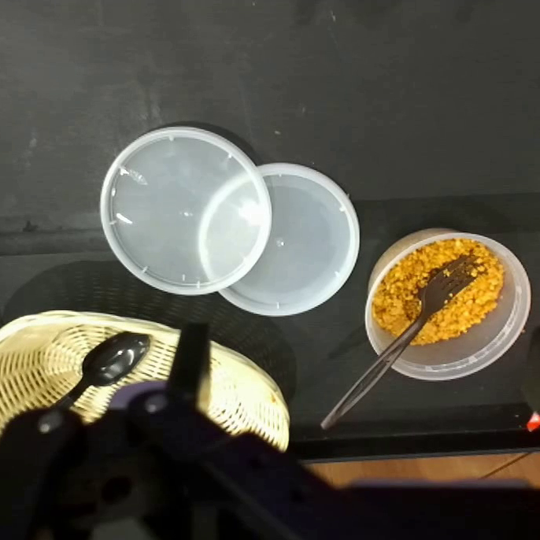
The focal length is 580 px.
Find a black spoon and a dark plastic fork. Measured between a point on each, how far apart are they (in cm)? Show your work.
Black spoon: at (115, 359), depth ≈ 44.7 cm
Dark plastic fork: at (406, 334), depth ≈ 42.5 cm
Offset in the image plane ≈ 22.1 cm
Depth offset = 44.7 - 42.5 = 2.2 cm
Straight-line distance = √(offset in the image plane² + depth offset²) = √(22.1² + 2.2²) = 22.2 cm
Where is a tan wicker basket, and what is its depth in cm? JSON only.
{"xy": [24, 379], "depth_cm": 45.0}
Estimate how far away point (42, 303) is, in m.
0.447
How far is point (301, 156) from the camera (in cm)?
40.3
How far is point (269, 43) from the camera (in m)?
0.369
